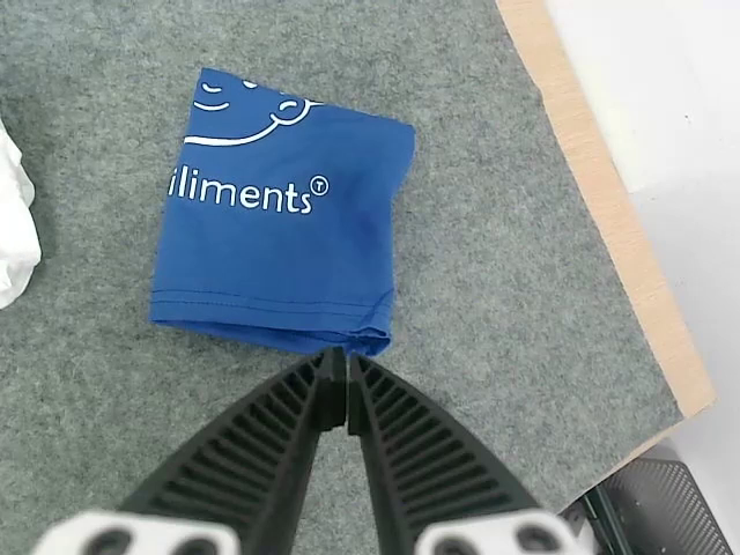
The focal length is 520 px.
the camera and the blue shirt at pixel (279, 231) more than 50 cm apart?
nope
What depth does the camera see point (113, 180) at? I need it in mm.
I'd say 304 mm.
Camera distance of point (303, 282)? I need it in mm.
299 mm.
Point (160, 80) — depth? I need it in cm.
Its depth is about 32.9 cm.
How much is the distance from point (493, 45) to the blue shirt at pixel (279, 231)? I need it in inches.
Best guess: 10.0 in.
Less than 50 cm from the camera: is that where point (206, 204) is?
yep
